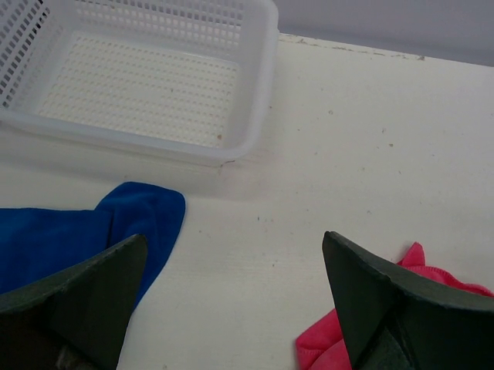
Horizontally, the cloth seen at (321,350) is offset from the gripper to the right.
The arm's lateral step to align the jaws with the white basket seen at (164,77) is 12.5 cm to the left.
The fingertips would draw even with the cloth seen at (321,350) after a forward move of 0.7 cm.
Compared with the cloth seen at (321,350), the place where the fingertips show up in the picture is higher.
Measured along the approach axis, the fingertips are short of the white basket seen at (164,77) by 35.4 cm.
